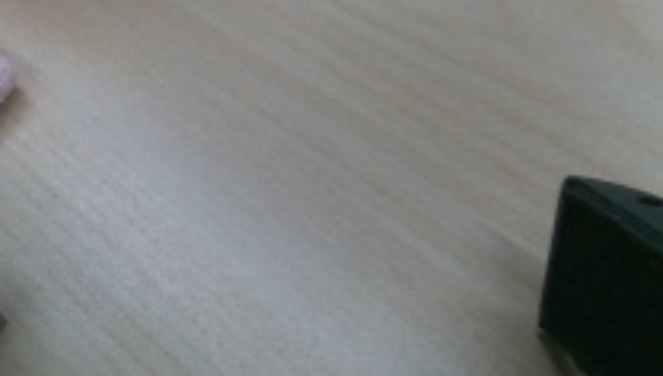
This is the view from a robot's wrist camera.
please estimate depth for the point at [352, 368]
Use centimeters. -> 10.1cm.
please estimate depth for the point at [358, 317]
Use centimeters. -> 10.5cm.
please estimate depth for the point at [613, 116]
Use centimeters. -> 12.8cm.
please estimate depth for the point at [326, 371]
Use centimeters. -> 10.0cm.
